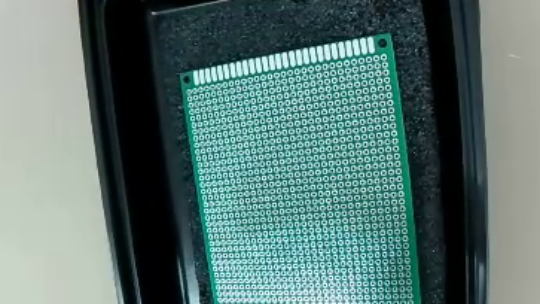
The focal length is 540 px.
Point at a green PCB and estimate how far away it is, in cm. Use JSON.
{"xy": [296, 131], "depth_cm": 18.5}
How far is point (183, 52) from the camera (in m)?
0.199
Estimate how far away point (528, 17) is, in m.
0.160
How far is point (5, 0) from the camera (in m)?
0.241
